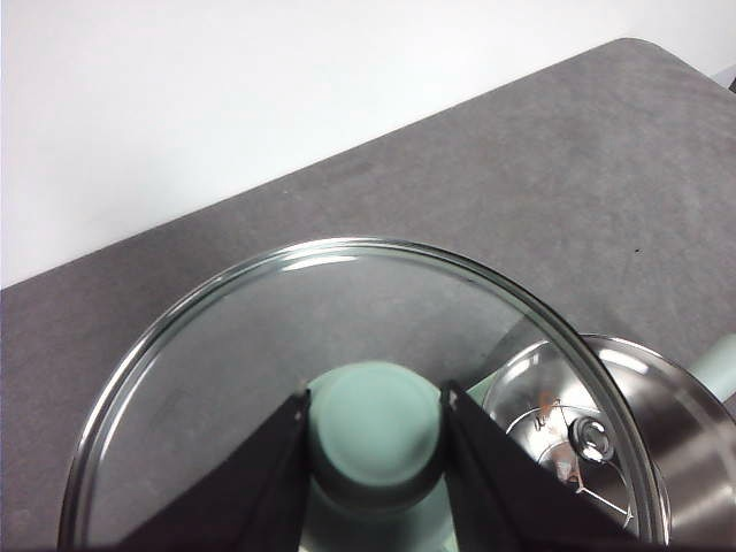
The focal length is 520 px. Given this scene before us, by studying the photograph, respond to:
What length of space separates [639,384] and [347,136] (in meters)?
0.411

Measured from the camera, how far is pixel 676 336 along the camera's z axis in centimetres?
50.4

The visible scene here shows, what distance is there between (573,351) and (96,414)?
14.3 centimetres

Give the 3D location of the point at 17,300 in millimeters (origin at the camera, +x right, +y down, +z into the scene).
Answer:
(-316, 21, 462)

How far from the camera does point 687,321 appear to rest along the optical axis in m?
0.515

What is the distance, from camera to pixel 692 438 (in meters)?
0.302

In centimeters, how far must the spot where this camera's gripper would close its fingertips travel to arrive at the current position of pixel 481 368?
8.2

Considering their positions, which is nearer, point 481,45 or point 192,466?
point 192,466

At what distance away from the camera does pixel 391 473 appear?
0.103 m

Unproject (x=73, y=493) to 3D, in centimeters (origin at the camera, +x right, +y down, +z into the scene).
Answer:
(-7.9, 5.7, 13.7)

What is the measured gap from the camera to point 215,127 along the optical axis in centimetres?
48.6

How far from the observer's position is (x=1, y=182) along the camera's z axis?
40.5 cm

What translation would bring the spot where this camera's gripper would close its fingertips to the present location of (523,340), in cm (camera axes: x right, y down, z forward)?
(4.7, -0.9, 4.7)

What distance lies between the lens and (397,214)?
1.838ft

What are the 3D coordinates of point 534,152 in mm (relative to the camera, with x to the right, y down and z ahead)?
(192, -152, 639)

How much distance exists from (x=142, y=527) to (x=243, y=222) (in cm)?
48.4

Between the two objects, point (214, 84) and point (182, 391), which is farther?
point (214, 84)

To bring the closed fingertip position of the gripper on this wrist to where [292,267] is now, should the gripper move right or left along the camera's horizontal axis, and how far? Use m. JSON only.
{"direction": "left", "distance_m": 0.029}

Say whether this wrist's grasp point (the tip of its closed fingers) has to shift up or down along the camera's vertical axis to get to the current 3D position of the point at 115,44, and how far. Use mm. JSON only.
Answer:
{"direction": "up", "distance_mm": 200}

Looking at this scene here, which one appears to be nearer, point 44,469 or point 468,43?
point 44,469

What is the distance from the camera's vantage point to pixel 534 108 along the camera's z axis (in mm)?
691

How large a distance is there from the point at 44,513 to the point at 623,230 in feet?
1.936

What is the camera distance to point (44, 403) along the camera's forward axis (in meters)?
0.413

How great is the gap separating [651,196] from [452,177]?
0.770 feet

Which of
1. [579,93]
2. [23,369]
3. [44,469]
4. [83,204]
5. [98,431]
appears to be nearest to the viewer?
[98,431]

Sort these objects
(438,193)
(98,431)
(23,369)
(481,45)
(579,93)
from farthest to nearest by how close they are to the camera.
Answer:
1. (579,93)
2. (481,45)
3. (438,193)
4. (23,369)
5. (98,431)
